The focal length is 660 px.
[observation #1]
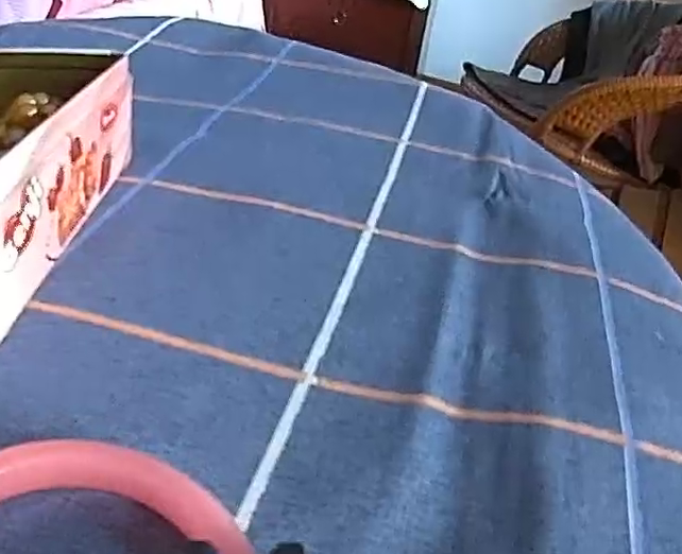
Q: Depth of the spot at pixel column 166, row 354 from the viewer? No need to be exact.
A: 0.17 m.
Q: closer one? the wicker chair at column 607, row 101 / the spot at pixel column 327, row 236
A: The spot at pixel column 327, row 236.
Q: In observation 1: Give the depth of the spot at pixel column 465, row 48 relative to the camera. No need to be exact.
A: 2.28 m.
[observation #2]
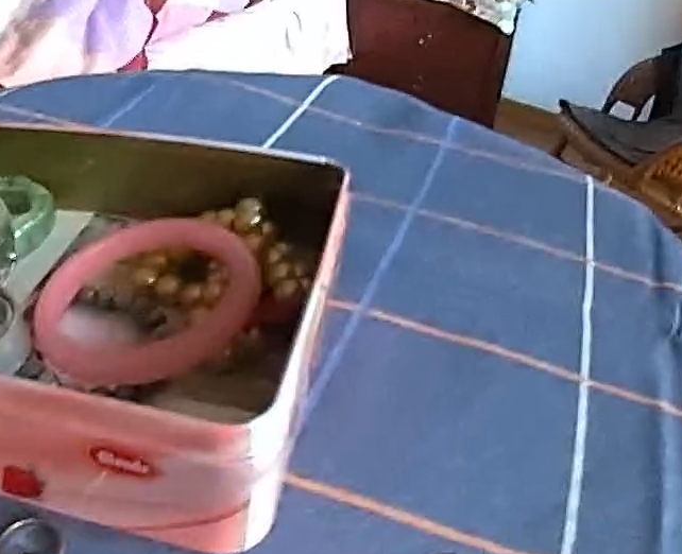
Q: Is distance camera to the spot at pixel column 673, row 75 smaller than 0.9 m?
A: No.
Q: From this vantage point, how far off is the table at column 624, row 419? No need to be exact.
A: 0.22 m.
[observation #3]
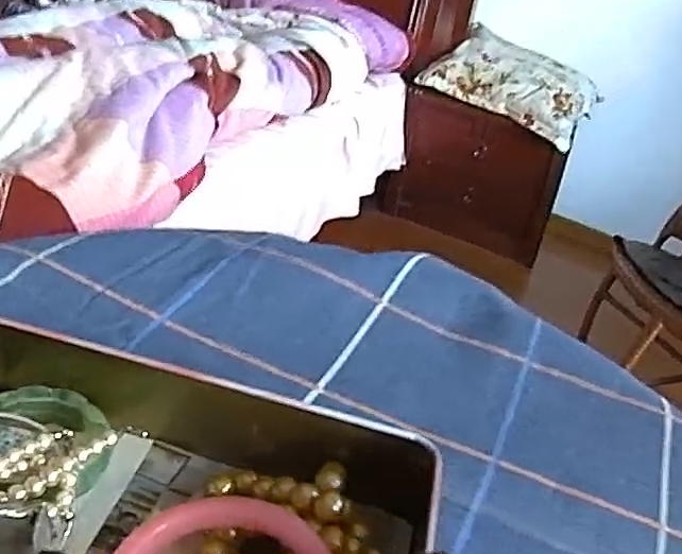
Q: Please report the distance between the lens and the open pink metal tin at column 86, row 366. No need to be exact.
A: 0.24 m.
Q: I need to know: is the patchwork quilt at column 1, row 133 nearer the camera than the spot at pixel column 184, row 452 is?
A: No.
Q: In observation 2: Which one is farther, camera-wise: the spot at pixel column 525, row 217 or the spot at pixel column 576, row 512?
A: The spot at pixel column 525, row 217.
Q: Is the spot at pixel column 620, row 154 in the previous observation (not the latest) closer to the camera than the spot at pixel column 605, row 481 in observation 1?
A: No.
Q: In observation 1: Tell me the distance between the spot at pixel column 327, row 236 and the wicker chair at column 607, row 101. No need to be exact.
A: 0.84 m.
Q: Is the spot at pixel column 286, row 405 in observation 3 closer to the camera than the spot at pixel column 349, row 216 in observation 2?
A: Yes.
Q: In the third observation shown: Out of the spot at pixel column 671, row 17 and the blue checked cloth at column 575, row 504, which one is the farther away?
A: The spot at pixel column 671, row 17.
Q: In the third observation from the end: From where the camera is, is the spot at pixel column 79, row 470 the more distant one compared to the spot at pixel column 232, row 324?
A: No.
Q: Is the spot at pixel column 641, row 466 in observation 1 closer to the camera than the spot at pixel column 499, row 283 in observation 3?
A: Yes.
